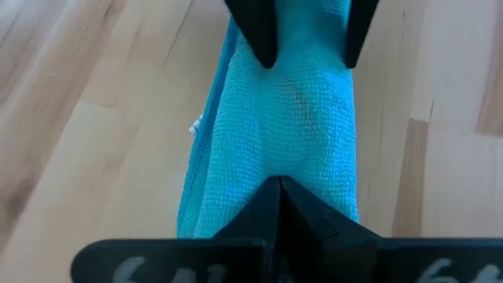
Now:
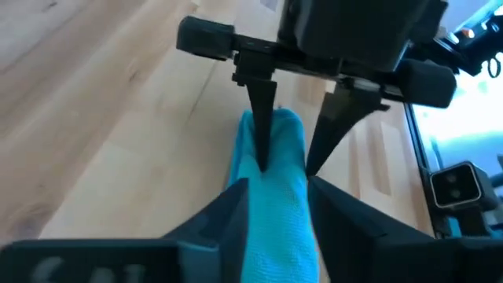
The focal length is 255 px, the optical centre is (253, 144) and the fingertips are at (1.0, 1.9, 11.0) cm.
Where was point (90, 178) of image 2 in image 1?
[65, 143]
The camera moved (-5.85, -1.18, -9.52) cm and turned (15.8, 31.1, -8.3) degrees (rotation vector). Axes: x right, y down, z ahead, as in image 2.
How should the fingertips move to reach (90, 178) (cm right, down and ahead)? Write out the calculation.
Match in image 1: (65, 143)
Lens distortion: small
Without the rotation = (65, 143) rotated by (-15.8, -31.1, 8.3) degrees = (-383, 179)
Parallax in x = -383 − 90 = -473 px
Pixels from centre = -383 − 253 = -636 px
Depth = (focal length × move right − pixels from centre × move ahead) / parallax = (255 × (-5.85) − (-636) × (-9.52)) / (-473) = (-1491.75 − 6054.72) / (-473) = -7546.47 / (-473) = 16.0 cm
Right of the camera = (x − centre x) × depth / focal length = (90 − 253) × 16.0 / 255 = -10.2 cm
Down from the camera = (y − centre y) × depth / focal length = (178 − 144) × 16.0 / 255 = 2.1 cm
Offset = (right, down, depth) − fingertips = (-10.2, 2.1, 16.0) − (1.0, 1.9, 11.0) = (-11.2, 0.2, 5.0) cm
Between the fingers? no
